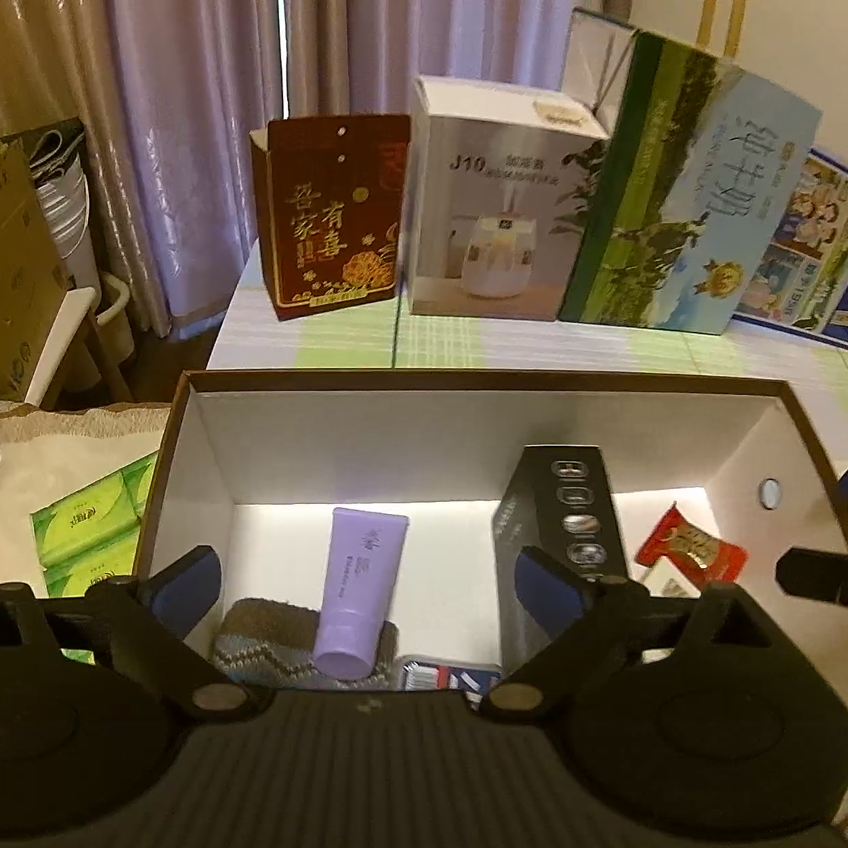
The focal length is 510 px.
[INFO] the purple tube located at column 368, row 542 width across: 3.3 cm
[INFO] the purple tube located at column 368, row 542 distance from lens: 27.4 cm
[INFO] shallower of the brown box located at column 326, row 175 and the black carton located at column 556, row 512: The black carton
